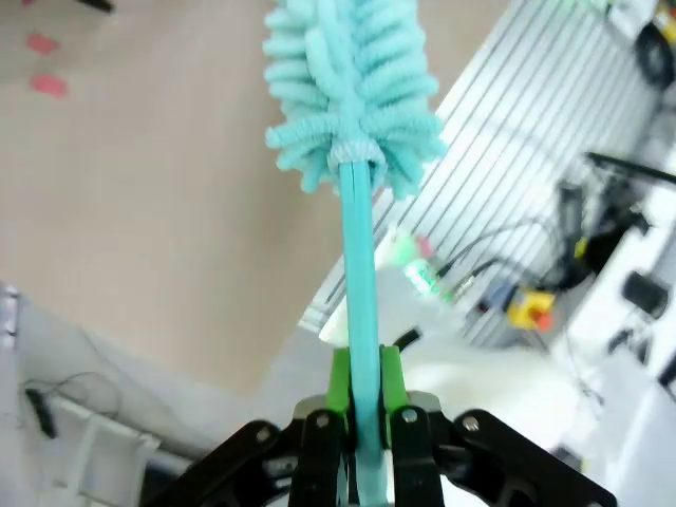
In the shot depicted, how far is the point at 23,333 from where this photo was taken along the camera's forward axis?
4.267 ft

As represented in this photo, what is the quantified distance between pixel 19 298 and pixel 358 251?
1.809 m

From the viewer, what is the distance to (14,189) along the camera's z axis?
0.357 metres

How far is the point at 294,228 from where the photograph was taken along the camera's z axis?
455 mm

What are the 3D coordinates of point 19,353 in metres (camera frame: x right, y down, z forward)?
(-1.549, 0.448, 1.331)

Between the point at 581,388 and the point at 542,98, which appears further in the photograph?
the point at 581,388

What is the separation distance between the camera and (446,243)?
658mm

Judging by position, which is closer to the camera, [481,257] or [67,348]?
[481,257]

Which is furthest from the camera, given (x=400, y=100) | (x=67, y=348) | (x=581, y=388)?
(x=67, y=348)

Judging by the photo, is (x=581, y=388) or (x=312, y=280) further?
(x=581, y=388)

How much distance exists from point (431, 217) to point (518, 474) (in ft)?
1.917

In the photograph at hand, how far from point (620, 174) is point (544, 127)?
18.3 centimetres

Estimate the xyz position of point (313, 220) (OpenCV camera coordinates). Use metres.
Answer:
(-0.034, -0.047, 0.455)

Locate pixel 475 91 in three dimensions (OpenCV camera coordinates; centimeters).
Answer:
(22.2, -28.0, 56.8)

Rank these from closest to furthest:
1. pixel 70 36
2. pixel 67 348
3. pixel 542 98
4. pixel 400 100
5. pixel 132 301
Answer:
pixel 400 100 < pixel 70 36 < pixel 132 301 < pixel 542 98 < pixel 67 348

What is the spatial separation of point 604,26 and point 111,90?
2.822ft

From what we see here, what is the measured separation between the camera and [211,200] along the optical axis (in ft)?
1.386

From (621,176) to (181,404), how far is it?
181.6 cm

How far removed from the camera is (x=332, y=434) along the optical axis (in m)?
0.098

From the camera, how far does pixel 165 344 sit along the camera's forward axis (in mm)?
485

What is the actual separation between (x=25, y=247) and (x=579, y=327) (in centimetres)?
96.8

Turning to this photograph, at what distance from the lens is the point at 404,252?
638mm

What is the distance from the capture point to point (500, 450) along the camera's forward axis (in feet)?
0.275
